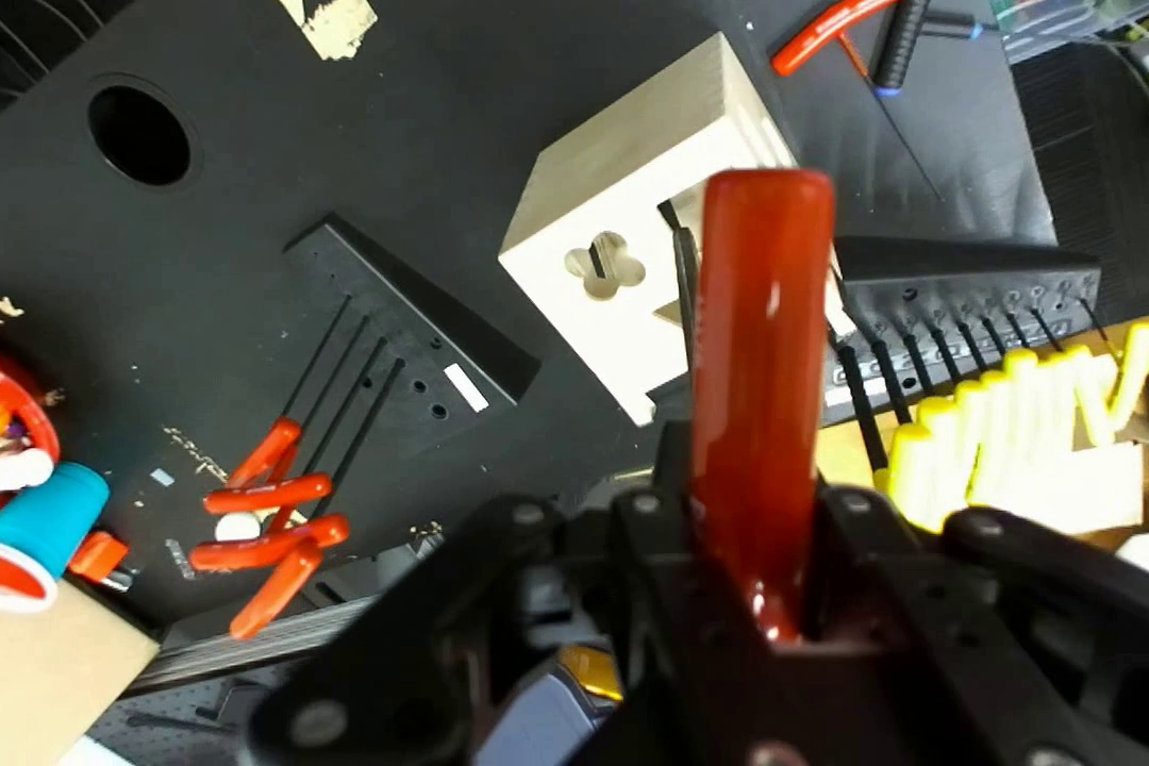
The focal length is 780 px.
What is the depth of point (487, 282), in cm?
59.0
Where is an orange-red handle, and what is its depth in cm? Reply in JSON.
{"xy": [302, 560], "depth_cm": 41.3}
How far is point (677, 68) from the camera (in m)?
0.460
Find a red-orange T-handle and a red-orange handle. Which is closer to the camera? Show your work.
Red-orange T-handle: pixel (770, 205), depth ≈ 11.5 cm
Red-orange handle: pixel (307, 487), depth ≈ 43.9 cm
Depths: 11.5 < 43.9
Closer: red-orange T-handle
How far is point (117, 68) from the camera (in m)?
0.521
